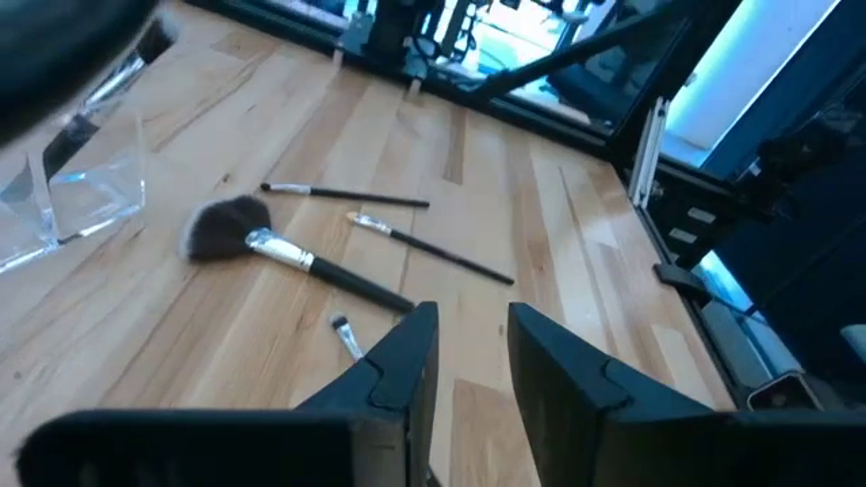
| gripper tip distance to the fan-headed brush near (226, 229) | 22.5 cm. |
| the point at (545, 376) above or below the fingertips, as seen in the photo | Below. |
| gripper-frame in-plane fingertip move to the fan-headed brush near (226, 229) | 14.5 cm left, then 2.9 cm down. |
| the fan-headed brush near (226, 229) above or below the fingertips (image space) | Above. |
